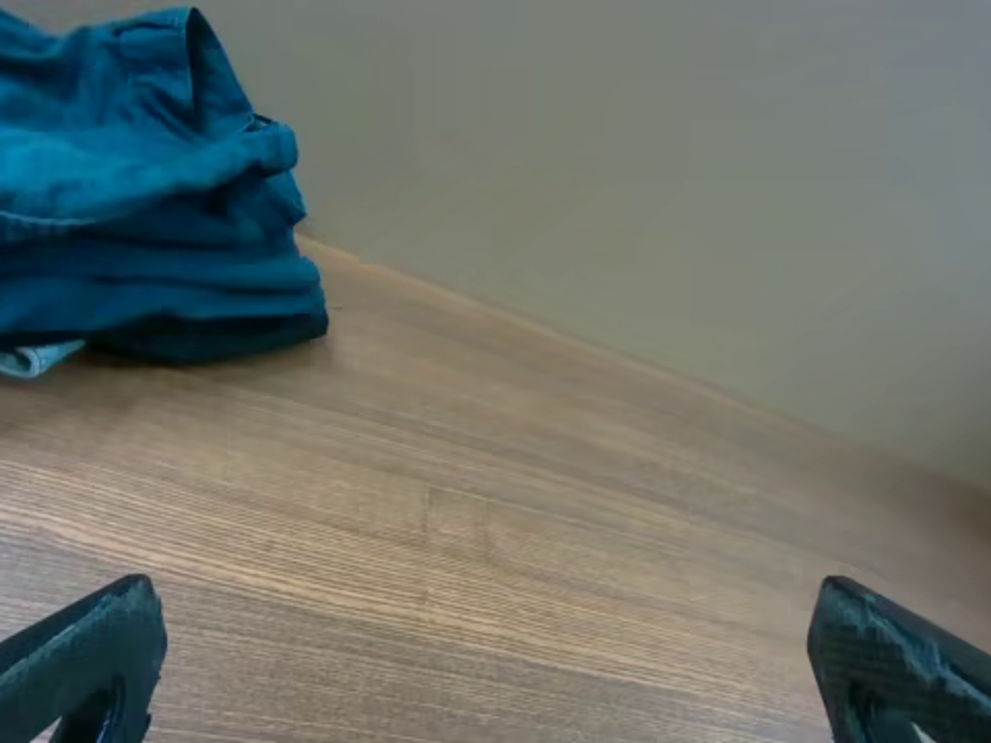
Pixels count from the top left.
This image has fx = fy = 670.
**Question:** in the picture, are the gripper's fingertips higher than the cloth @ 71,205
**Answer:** No.

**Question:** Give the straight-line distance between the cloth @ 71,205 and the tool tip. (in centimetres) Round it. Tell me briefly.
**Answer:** That's about 28 centimetres.

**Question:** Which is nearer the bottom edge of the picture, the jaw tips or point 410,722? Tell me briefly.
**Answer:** Point 410,722 is nearer the bottom of the picture than the jaw tips.

